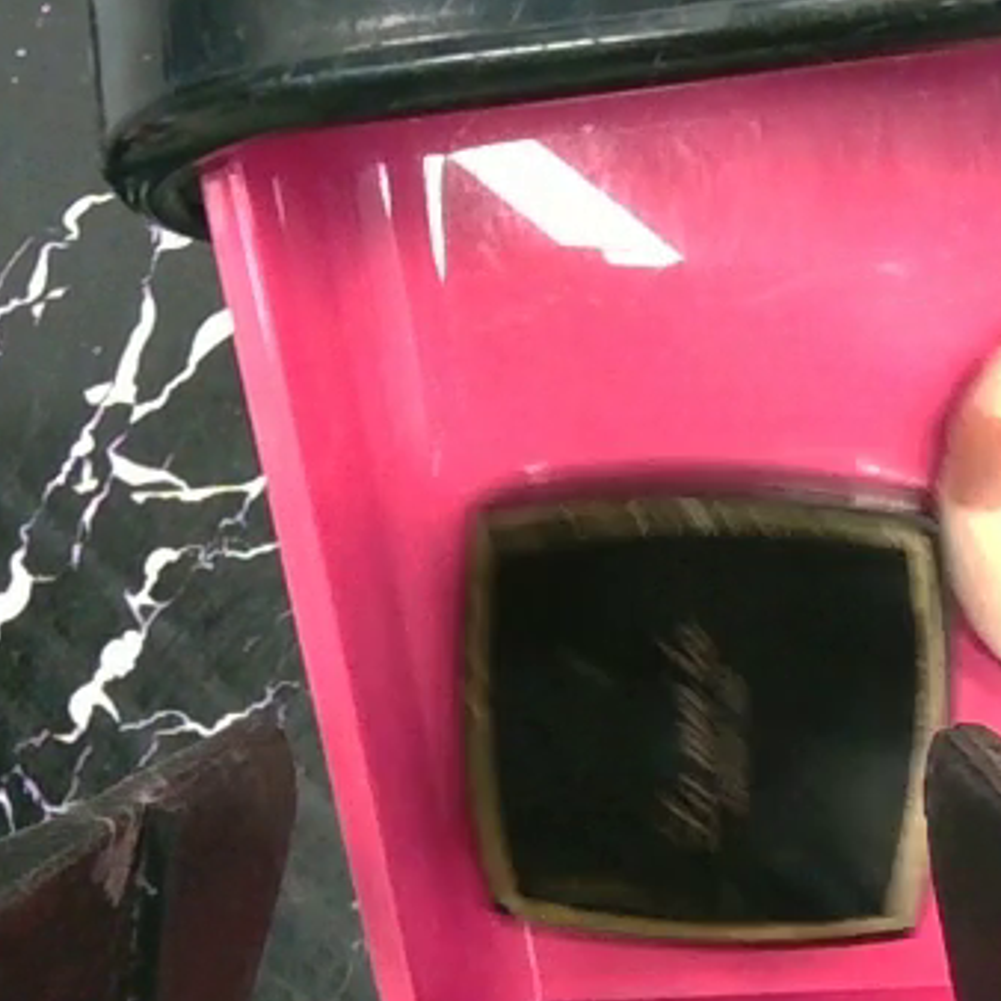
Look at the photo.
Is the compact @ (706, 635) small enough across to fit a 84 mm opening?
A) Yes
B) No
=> A) Yes
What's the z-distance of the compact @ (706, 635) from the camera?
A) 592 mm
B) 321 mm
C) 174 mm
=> C) 174 mm
